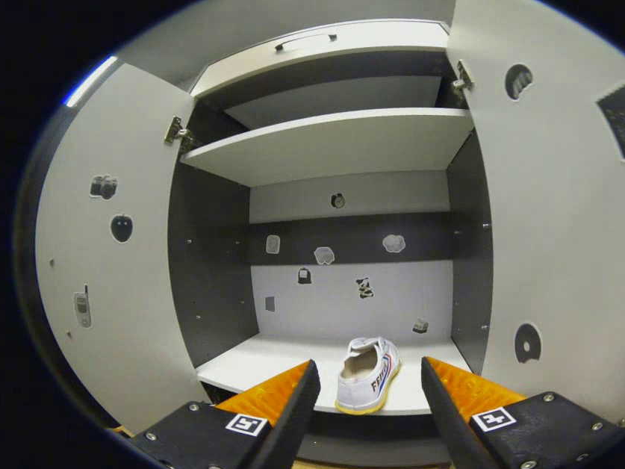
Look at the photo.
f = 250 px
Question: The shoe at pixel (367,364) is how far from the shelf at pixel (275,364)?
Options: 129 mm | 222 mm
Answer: 222 mm

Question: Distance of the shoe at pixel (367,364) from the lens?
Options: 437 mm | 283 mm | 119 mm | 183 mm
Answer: 283 mm

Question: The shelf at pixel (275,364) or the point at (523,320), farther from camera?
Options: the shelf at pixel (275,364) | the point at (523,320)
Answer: the shelf at pixel (275,364)

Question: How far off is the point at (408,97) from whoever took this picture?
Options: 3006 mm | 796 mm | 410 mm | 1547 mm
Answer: 410 mm

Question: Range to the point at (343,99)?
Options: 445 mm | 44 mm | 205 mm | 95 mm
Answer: 445 mm

